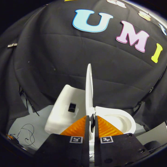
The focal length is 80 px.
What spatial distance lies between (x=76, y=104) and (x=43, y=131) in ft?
2.39

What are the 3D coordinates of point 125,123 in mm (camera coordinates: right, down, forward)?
(387, 439, 536)

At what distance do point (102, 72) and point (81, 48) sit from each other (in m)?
0.32

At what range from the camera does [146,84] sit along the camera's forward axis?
30.99 inches

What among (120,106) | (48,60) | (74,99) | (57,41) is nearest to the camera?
(74,99)

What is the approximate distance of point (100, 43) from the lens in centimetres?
54.3

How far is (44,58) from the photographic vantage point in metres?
0.59

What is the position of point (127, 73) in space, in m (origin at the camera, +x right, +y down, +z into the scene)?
(0.455, -0.128, 0.705)

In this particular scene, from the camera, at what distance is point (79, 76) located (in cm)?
71.5

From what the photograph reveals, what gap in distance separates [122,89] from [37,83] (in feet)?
3.25

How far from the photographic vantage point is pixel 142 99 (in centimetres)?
96.3

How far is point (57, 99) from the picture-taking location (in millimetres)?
375

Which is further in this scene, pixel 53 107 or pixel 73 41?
pixel 73 41

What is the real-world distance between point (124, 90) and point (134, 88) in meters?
0.16

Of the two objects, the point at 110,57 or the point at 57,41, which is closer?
the point at 57,41

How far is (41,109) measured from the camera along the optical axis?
850 millimetres

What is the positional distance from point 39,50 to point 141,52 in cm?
98.8

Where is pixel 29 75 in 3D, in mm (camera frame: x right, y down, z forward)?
(-572, -104, 641)

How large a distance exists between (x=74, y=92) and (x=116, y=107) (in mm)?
869

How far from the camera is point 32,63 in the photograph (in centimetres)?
59.8

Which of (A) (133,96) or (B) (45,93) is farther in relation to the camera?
(A) (133,96)

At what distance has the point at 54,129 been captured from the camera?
0.22 metres

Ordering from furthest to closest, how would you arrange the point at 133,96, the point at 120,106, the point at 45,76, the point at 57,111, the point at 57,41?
the point at 120,106, the point at 133,96, the point at 45,76, the point at 57,41, the point at 57,111
